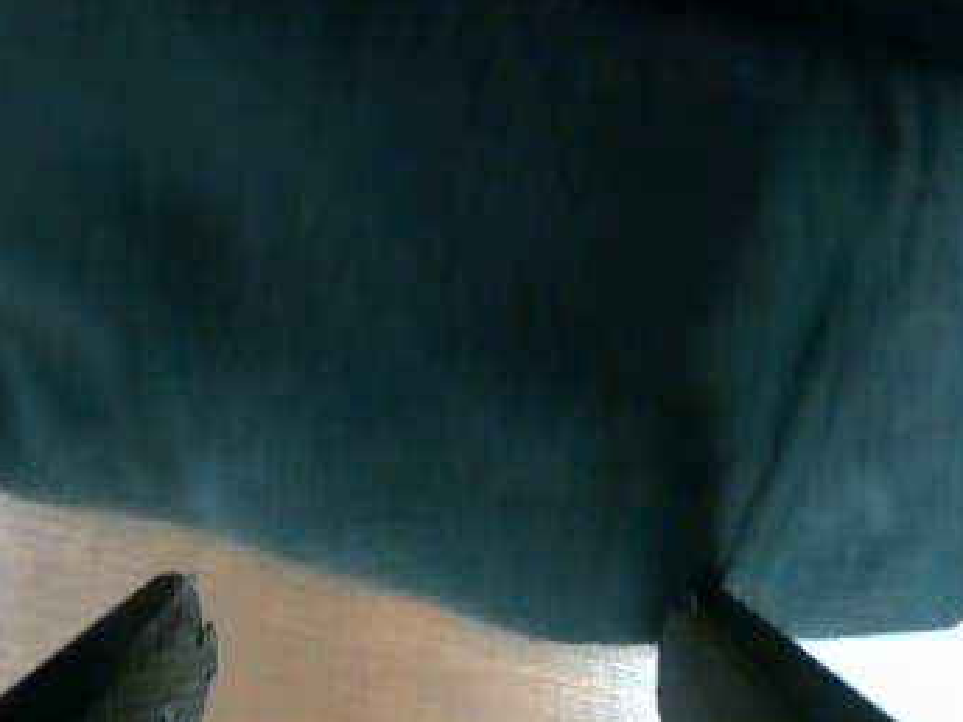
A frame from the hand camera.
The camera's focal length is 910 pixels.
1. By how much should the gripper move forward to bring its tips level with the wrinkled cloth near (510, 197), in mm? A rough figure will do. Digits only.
39
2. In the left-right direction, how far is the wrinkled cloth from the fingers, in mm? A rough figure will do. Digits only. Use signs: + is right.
10
